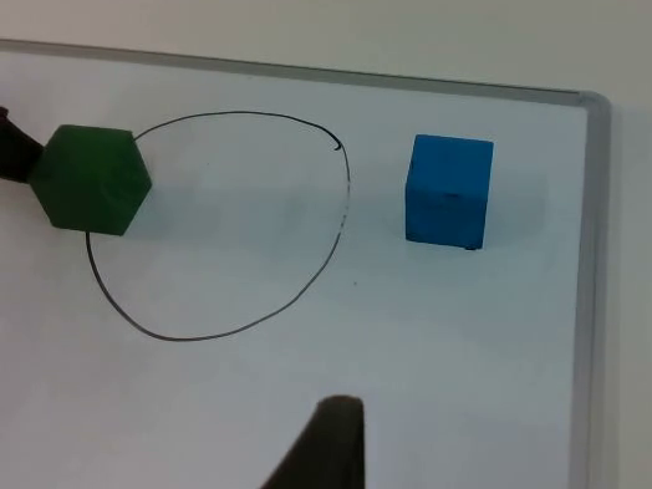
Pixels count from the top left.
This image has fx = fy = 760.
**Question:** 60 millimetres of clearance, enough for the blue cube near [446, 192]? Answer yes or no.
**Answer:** Yes

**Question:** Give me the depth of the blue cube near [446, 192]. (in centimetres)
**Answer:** 44

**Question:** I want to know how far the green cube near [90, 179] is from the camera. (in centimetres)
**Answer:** 46

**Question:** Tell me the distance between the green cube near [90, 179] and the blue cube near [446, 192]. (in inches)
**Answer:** 8

